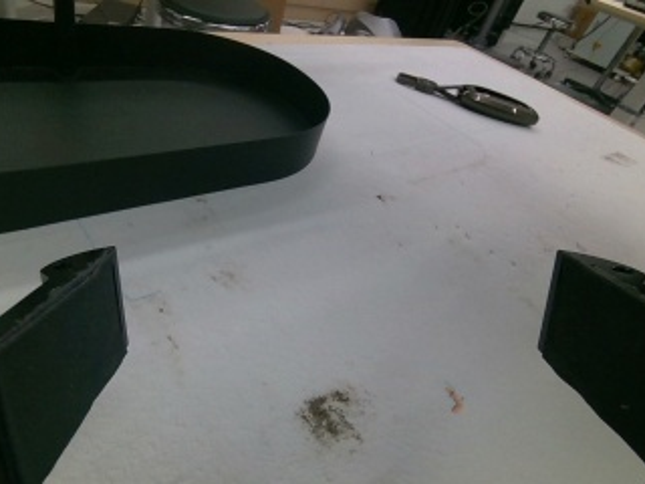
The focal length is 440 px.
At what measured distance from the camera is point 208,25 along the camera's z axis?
115.5 centimetres

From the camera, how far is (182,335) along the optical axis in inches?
6.57

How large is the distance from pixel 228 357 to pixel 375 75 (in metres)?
0.428

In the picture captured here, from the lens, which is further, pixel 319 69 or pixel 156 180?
pixel 319 69

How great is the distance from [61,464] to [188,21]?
124.9 centimetres

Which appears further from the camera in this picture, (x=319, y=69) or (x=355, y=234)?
(x=319, y=69)

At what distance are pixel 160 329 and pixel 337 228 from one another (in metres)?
0.119

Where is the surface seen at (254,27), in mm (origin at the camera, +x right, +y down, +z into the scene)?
(-189, -597, 1201)

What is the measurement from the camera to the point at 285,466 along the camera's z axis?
142mm

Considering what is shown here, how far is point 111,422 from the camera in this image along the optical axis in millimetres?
134

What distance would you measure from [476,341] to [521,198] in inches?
7.24

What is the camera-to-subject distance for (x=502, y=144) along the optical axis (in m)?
0.448

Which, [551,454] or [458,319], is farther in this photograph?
[458,319]

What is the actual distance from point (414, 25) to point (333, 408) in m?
2.528

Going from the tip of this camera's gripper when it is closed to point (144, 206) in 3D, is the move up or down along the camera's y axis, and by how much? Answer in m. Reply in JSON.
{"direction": "up", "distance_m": 0.025}

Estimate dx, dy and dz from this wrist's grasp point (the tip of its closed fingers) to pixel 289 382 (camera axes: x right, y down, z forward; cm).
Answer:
(-1.3, 4.6, 5.2)

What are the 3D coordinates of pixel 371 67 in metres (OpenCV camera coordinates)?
(0.059, -0.211, 0.535)

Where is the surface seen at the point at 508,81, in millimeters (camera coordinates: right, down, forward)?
(279, -242, 680)

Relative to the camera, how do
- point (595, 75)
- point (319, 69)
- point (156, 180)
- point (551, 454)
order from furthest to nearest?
point (595, 75)
point (319, 69)
point (156, 180)
point (551, 454)

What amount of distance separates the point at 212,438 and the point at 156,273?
0.077 m

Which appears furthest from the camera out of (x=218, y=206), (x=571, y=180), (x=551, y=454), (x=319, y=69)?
(x=319, y=69)

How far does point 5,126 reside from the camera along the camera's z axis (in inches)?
9.03

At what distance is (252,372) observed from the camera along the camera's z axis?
0.164m

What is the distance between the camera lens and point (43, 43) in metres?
0.268

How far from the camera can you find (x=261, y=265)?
0.690 feet

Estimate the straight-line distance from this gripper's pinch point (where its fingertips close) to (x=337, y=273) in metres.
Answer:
0.109

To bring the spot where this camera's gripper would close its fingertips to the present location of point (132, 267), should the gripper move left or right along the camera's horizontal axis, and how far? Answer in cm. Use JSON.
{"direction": "left", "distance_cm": 8.3}
